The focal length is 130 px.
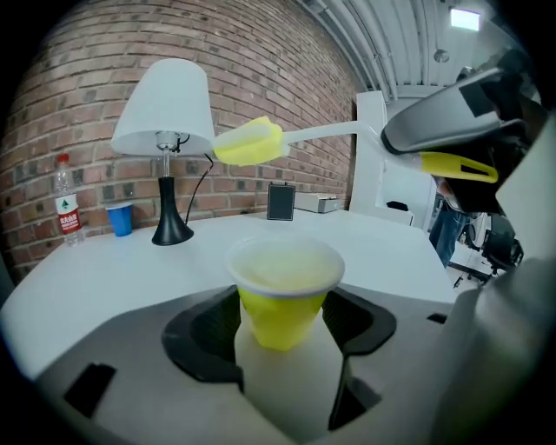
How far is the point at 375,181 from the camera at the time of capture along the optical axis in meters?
1.011

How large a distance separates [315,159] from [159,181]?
798mm

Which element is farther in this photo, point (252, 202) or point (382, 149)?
point (252, 202)

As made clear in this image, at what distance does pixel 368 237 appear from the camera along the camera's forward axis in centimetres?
32.9

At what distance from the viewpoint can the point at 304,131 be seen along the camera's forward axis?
103mm

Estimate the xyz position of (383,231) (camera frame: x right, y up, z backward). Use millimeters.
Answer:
(364, -40, -388)

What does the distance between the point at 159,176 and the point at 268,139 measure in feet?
1.241

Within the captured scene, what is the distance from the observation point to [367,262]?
0.680ft

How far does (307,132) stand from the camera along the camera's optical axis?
0.336 feet

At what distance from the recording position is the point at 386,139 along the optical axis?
0.066 m

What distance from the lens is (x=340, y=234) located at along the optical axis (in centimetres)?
34.9

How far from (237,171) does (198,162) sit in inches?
5.60

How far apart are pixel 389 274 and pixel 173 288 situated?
0.314 metres

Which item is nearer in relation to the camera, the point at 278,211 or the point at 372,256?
the point at 372,256

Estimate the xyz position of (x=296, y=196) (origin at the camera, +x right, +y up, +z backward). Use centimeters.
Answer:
(9.2, 12.2, -67.7)

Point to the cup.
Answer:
(283, 291)

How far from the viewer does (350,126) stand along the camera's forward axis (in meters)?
0.082
